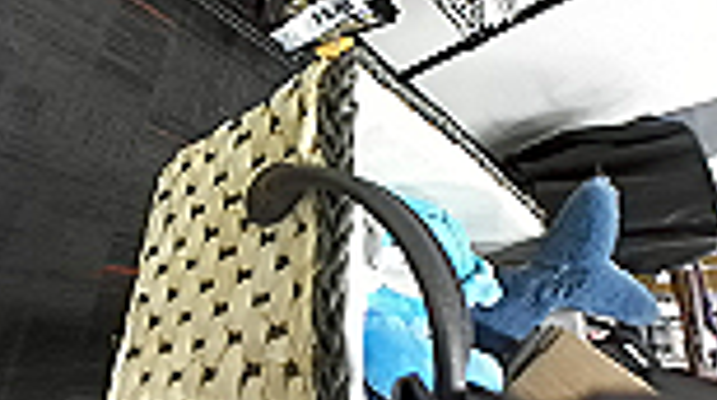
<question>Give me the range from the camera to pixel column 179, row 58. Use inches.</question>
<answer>approximately 40.2 inches</answer>
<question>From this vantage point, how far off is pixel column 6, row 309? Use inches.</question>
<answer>approximately 25.5 inches</answer>
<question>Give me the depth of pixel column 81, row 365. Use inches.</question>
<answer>approximately 27.8 inches</answer>
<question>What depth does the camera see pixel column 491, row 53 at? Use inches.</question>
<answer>approximately 60.7 inches</answer>
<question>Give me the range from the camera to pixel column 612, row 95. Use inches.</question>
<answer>approximately 66.2 inches</answer>
